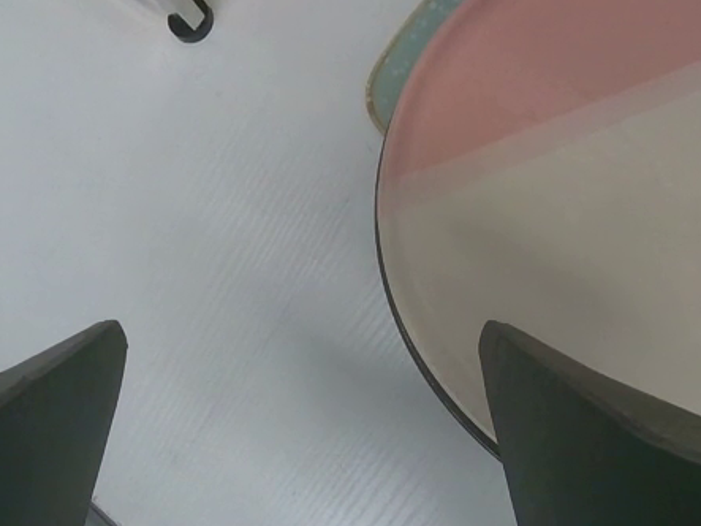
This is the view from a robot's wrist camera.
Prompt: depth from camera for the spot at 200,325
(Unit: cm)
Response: 30.1

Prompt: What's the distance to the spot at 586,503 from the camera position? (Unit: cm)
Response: 9.9

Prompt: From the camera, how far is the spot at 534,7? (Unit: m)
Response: 0.230

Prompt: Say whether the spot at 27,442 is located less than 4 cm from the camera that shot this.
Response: no

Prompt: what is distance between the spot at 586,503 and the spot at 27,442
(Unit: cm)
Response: 9.0

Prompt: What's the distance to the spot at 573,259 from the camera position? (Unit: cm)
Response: 21.6

